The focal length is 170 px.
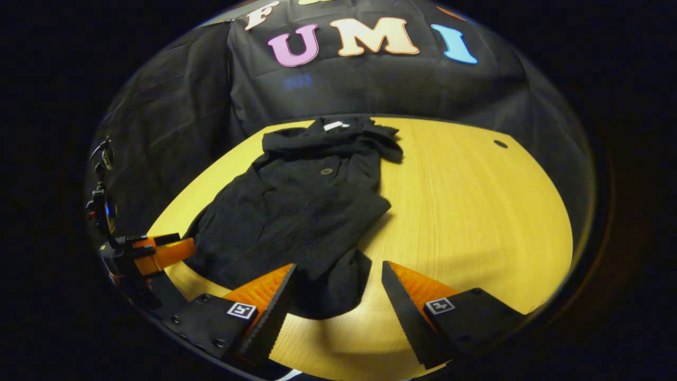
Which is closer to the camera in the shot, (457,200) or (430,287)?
(430,287)

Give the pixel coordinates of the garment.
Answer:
[296, 211]

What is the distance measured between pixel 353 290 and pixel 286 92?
990 millimetres

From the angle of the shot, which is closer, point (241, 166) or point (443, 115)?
point (241, 166)

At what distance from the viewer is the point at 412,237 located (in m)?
0.193

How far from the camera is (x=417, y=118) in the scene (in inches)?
25.34

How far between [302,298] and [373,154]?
0.303 meters

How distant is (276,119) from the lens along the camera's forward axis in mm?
854

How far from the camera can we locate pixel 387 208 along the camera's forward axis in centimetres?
20.0

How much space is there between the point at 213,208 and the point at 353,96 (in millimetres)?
763

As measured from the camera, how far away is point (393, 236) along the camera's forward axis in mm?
200

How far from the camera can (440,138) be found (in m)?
0.380

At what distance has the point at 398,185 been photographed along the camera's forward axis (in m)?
0.268

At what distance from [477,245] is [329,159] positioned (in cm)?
31.2

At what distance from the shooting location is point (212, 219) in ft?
0.846

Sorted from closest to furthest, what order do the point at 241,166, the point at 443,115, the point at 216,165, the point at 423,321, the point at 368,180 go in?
1. the point at 423,321
2. the point at 368,180
3. the point at 241,166
4. the point at 216,165
5. the point at 443,115

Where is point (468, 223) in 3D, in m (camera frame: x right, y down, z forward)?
(0.181, 0.025, 0.184)

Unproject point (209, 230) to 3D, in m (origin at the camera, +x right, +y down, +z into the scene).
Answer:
(-0.213, 0.046, 0.237)
